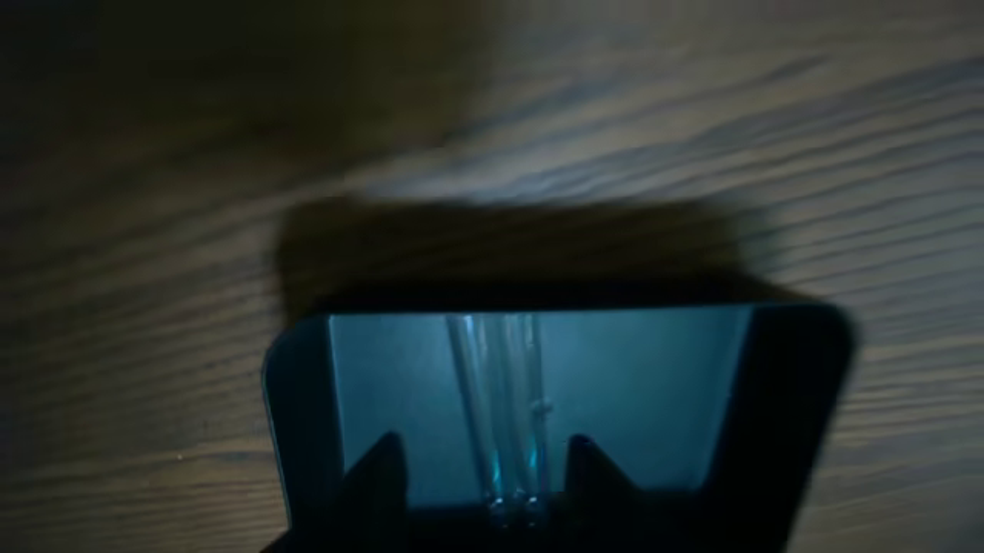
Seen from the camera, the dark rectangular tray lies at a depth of 0.210 m.
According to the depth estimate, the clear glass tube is 0.191 m from the camera.
